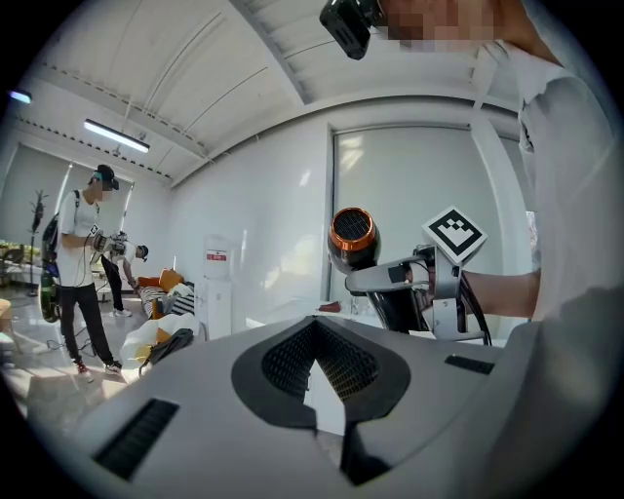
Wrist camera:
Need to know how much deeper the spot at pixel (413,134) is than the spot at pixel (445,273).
~98.8 cm

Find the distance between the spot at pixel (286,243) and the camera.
~131.2 cm

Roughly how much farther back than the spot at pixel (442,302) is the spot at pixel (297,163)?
~126.2 cm

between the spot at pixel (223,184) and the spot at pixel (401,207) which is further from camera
the spot at pixel (223,184)

